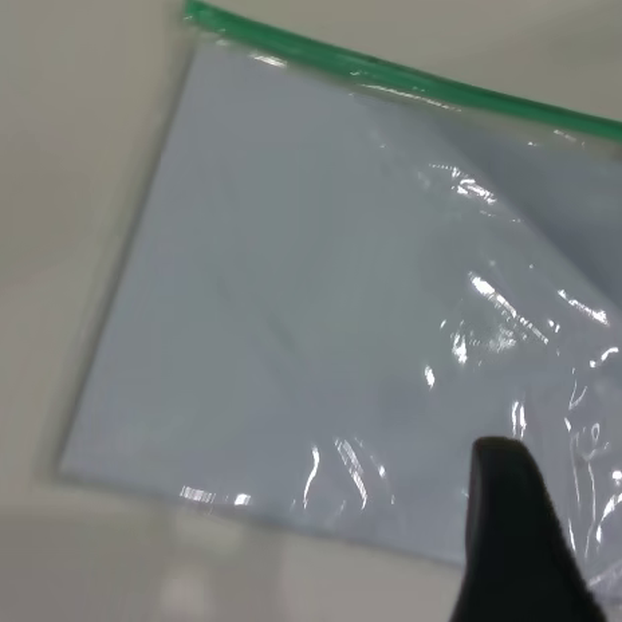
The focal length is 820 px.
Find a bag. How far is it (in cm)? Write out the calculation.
Location: (347, 302)
Edges: (384, 545), (491, 91)
Span in the image = √((491 - 384)² + (545 - 91)²) = 466 px
Real span ≈ 23.4 cm
Distance = focal length · real span / span in the image = 820 · 23.4 / 466 = 41.2 cm
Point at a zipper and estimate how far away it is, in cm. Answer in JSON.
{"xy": [441, 83], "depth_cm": 42.1}
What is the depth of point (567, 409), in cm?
39.7
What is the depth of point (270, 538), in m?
0.35
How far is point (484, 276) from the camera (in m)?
0.40
